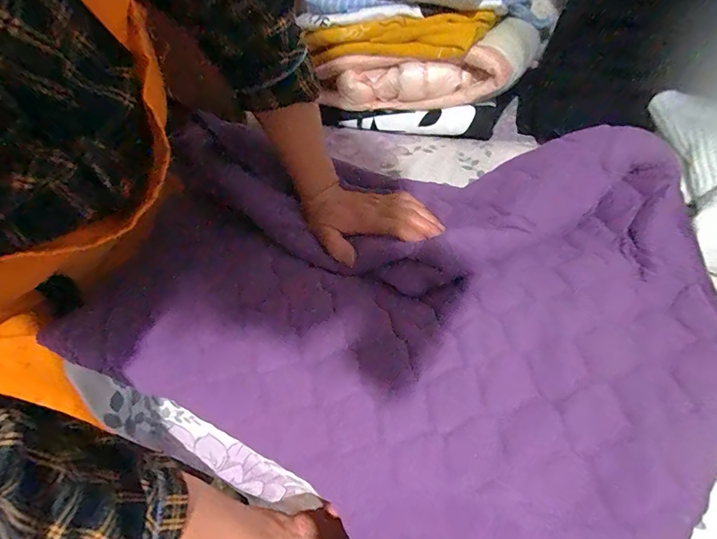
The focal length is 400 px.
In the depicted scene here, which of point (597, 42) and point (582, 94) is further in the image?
point (582, 94)

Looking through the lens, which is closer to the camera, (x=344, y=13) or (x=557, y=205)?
(x=557, y=205)

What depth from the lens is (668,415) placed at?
10.87 inches

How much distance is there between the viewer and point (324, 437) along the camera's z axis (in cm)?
32.3

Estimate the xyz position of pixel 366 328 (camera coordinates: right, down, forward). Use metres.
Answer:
(0.007, 0.053, 0.366)

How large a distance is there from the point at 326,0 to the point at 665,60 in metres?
0.554

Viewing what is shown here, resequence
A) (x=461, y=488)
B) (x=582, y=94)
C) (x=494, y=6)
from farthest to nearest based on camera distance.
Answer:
1. (x=582, y=94)
2. (x=494, y=6)
3. (x=461, y=488)

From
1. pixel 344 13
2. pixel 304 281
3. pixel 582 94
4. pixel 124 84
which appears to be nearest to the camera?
pixel 124 84

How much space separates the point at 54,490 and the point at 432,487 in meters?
0.258

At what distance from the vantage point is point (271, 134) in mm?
460

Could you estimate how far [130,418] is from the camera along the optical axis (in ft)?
1.337

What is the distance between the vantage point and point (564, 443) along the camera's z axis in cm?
28.0

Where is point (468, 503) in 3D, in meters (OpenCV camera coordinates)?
(0.080, 0.171, 0.298)

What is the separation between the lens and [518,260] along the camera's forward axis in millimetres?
367

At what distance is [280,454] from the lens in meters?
0.324

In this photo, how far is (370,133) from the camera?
0.647 metres

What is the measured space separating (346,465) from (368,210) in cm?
26.0

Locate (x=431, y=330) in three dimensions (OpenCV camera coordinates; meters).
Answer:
(0.063, 0.053, 0.351)

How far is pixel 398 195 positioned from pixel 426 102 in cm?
21.1

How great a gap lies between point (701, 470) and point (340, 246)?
0.333 m

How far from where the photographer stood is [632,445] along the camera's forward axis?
27.0 cm

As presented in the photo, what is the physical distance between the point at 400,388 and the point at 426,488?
76 millimetres
